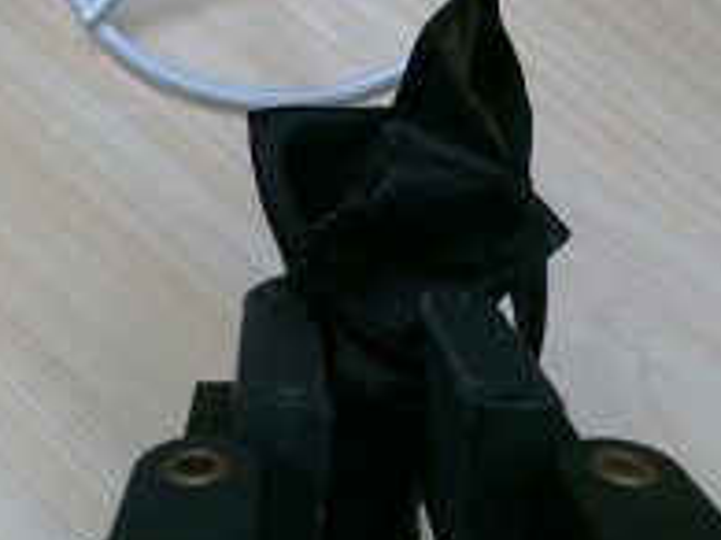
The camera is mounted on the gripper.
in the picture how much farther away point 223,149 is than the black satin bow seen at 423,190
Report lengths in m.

~0.126 meters.

